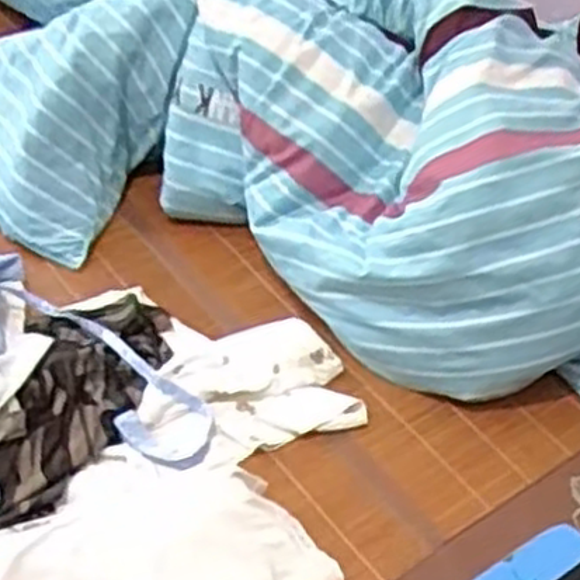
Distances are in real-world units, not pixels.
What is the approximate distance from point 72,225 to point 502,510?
72.7 cm

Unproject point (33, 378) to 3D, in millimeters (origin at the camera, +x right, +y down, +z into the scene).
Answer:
(-302, 109, 1171)

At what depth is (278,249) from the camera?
124.6cm

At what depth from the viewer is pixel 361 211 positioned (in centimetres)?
131.4

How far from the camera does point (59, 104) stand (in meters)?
1.443

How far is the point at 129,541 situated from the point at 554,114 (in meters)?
0.703

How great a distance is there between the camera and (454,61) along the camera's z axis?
1.219 m

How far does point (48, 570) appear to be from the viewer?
775 millimetres

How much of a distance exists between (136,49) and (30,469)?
641 millimetres

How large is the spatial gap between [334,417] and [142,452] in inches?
9.17

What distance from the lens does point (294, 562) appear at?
811 millimetres

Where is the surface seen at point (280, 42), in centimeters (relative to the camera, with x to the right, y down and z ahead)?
(-0.8, -32.5, 131.7)

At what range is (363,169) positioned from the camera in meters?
1.290

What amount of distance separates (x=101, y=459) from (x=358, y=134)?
0.541 metres

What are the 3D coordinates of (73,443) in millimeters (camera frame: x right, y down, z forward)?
(-250, 182, 1139)

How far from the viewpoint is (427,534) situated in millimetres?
1042

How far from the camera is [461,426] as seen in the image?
114.1 centimetres

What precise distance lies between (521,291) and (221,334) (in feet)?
1.333
